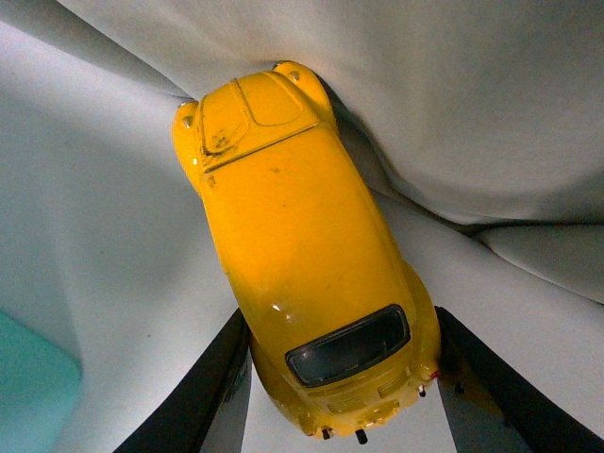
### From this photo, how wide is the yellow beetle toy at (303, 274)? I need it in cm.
Roughly 3.4 centimetres.

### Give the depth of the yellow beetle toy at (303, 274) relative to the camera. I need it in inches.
It's about 2.9 inches away.

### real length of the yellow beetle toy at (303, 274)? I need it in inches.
I'd guess 3.3 inches.

